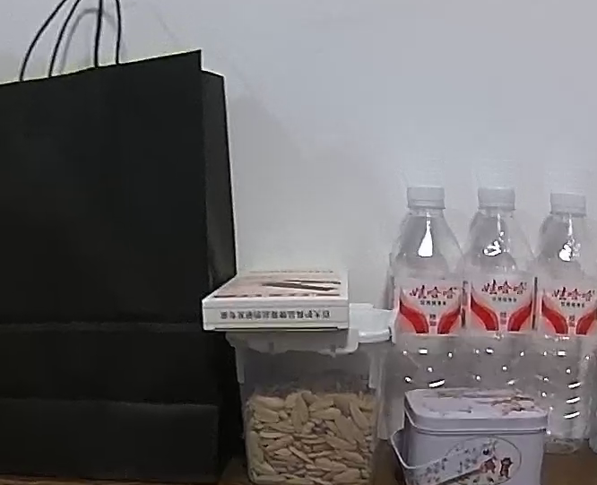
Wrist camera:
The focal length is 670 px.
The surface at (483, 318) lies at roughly 20.8 in from the camera.
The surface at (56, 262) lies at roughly 19.3 in from the camera.
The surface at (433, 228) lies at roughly 21.7 in from the camera.
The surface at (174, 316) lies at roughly 18.8 in from the camera.
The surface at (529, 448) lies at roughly 17.7 in from the camera.
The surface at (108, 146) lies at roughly 19.1 in from the camera.
